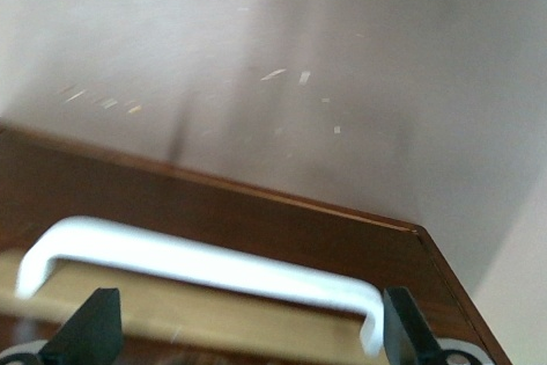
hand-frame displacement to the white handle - 7.4 cm to the left, then 1.7 cm up, then 2.6 cm forward
